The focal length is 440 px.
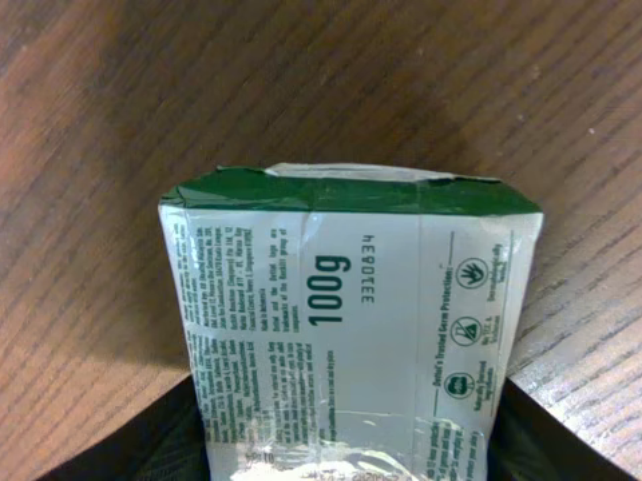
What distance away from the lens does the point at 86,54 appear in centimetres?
9.1

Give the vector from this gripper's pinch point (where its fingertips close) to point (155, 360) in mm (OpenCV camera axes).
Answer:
(-46, -5, 15)

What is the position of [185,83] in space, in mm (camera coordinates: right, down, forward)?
(-27, -32, 89)

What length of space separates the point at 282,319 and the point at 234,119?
4.5cm

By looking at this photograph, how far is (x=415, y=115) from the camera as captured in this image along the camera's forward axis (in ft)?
0.273

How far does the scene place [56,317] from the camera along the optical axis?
0.364 ft

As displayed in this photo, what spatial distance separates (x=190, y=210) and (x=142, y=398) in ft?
0.245

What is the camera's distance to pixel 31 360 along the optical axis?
11.6 centimetres

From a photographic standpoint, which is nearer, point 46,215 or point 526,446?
point 526,446

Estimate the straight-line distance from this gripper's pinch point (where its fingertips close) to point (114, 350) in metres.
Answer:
0.059

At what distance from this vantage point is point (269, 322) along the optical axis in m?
0.065

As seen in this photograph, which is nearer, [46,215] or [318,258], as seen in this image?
[318,258]

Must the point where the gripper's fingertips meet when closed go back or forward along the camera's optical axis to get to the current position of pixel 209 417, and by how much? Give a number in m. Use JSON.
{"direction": "back", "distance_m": 0.022}

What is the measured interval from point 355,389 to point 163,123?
66 mm

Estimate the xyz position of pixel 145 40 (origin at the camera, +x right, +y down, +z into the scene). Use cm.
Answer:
(-3.5, -4.0, 8.8)

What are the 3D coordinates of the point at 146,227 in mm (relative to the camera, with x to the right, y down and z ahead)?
(-39, -3, 100)

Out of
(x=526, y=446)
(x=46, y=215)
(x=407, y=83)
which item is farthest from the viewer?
(x=46, y=215)

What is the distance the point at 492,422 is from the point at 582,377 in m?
0.038

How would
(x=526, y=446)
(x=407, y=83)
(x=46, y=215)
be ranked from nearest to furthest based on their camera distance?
1. (x=526, y=446)
2. (x=407, y=83)
3. (x=46, y=215)

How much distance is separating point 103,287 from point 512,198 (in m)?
0.093

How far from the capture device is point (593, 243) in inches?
3.31

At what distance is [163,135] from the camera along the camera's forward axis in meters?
0.093

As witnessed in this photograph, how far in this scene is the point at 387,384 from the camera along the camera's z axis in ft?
0.220

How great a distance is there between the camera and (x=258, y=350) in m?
0.067

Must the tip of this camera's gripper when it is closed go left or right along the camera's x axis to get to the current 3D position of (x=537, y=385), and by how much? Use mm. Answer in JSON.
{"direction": "right", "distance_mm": 43}

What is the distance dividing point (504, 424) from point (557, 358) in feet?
0.106
